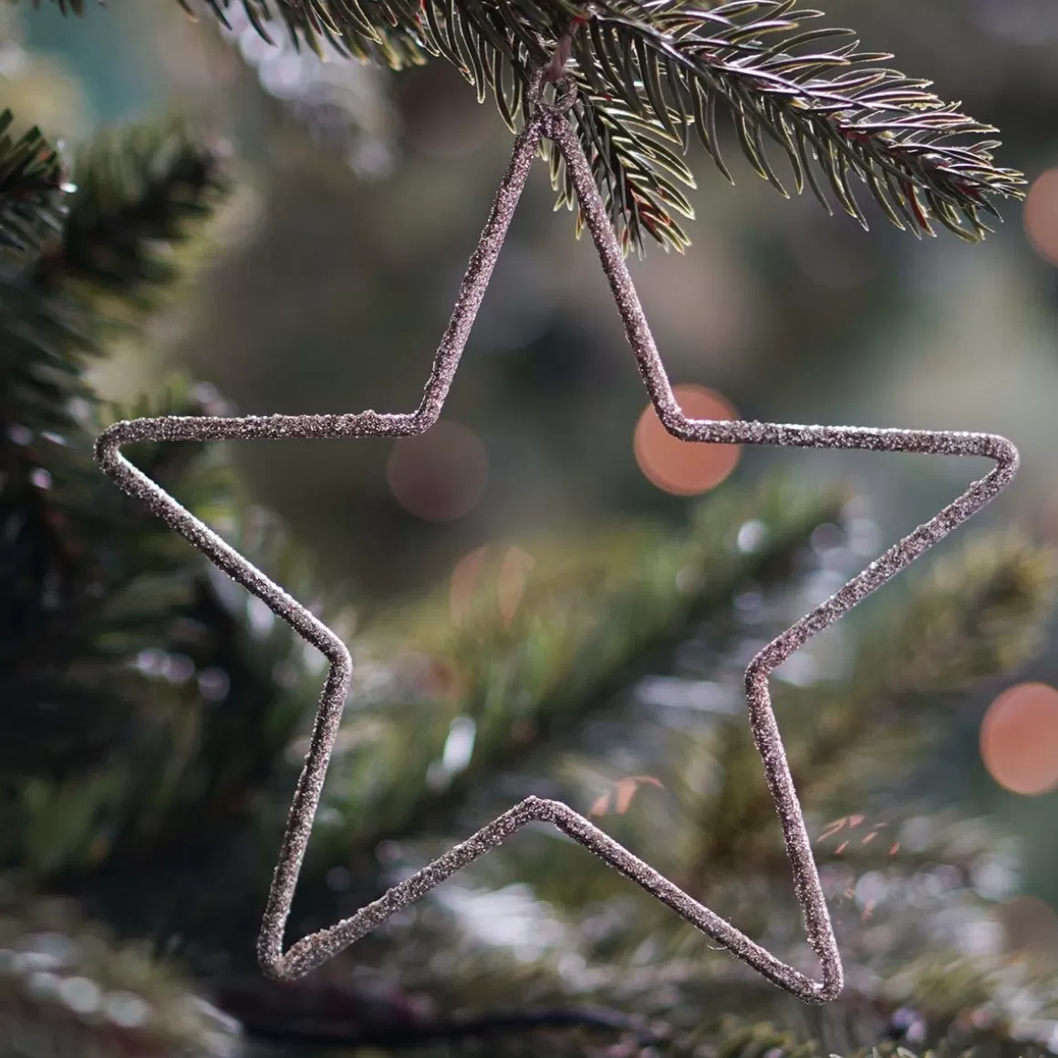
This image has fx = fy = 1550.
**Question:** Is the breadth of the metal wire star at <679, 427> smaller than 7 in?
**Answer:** Yes.

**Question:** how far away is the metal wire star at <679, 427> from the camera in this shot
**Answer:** 17.0 cm from the camera.

